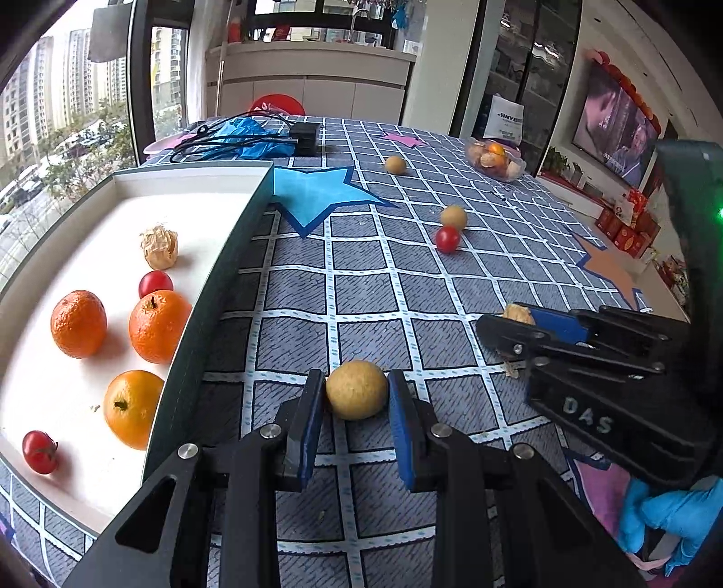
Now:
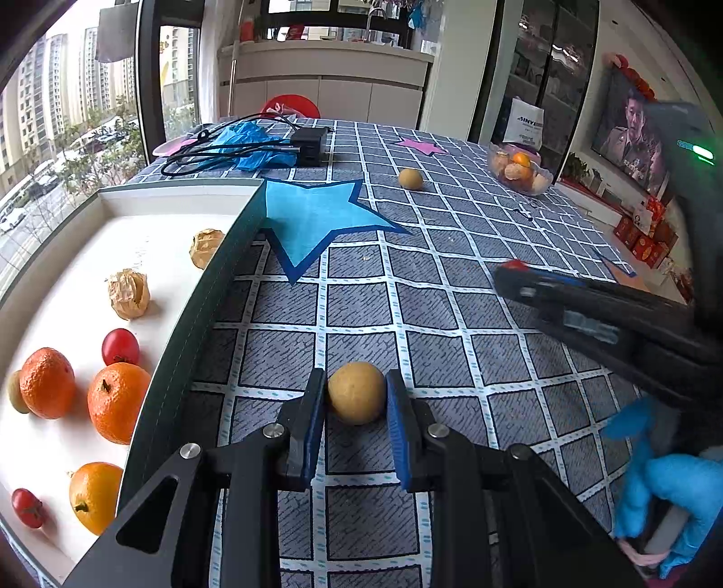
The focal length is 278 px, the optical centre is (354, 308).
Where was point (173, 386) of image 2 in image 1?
[212, 307]
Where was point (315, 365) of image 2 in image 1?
[328, 295]
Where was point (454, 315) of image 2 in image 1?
[437, 264]
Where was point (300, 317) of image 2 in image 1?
[312, 263]
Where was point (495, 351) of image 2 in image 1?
[472, 290]
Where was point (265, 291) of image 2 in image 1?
[281, 245]
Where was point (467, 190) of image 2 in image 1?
[446, 176]
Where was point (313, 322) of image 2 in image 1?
[323, 267]
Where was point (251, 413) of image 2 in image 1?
[277, 331]
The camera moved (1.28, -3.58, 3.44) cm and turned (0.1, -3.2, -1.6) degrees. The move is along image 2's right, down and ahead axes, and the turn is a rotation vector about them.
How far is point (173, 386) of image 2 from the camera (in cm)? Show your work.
In image 1: (212, 307)
Lens distortion: too large to triangulate
Estimated depth ≈ 9.8 cm
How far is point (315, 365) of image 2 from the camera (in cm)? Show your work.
In image 1: (328, 295)
Lens distortion: small
With the camera's turn undone = (328, 295) rotated by (-0.1, 3.2, 1.6) degrees = (344, 295)
Disparity in y = 295 - 365 = -70 px
Pixels from centre = 295 - 308 = -13 px
Depth = (focal length × move down - pixels from centre × move ahead) / disparity = (278 × (-3.58) - (-13) × 3.44) / (-70) = (-995.24 - (-44.72)) / (-70) = -950.52 / (-70) = 13.6 cm
